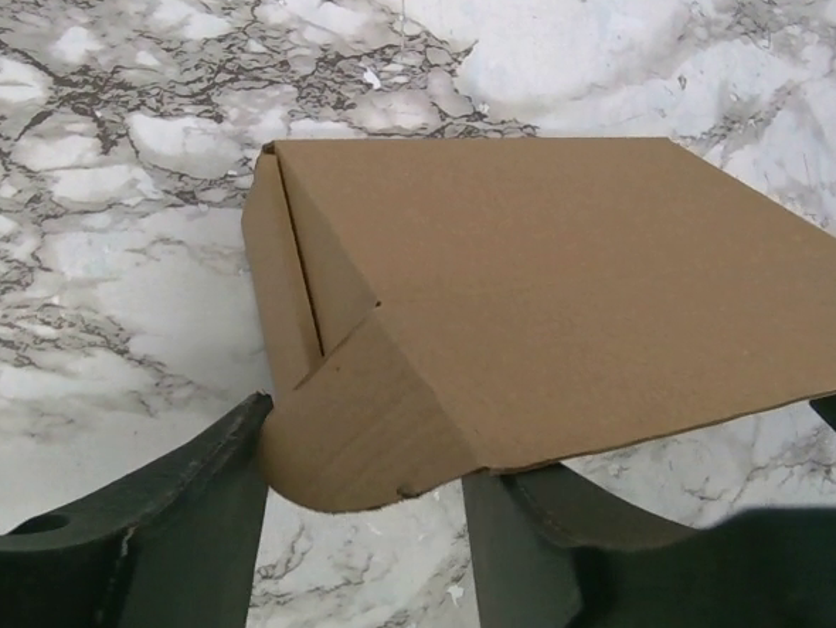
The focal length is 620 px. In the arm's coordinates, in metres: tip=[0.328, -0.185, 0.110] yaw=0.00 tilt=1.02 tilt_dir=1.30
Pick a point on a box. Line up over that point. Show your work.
Box: at (544, 301)
Going straight down, the gripper lands at: (364, 406)
Gap right in the image ≈ 0.037 m
Gap up in the image ≈ 0.025 m
Image right, in the arm's axes = (cos(yaw), sin(yaw)) = (cos(0.00), sin(0.00)) = (1.000, 0.000)
Image up, in the arm's axes = (-sin(yaw), cos(yaw)) = (0.000, 1.000)
Move = gap right × image right + gap up × image up = 0.037 × (1.000, 0.000) + 0.025 × (0.000, 1.000) = (0.037, 0.025) m
Target = tip + move = (0.328, -0.185) + (0.037, 0.025) = (0.365, -0.160) m
Length of the move = √(0.037² + 0.025²) = 0.045 m
Lined up already (within 0.02 m)? 0.045 ≥ 0.02, so no
